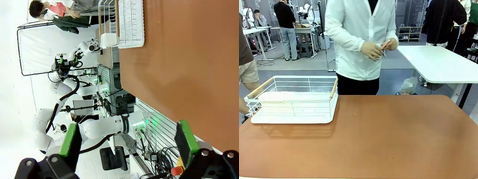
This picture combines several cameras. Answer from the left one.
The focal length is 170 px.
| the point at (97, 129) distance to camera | 102.0 centimetres. |
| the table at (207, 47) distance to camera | 41.8 centimetres. |
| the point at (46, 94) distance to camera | 353.6 centimetres. |
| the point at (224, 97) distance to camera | 37.5 centimetres. |
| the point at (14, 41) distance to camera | 332.7 centimetres. |
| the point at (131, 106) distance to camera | 247.2 centimetres. |
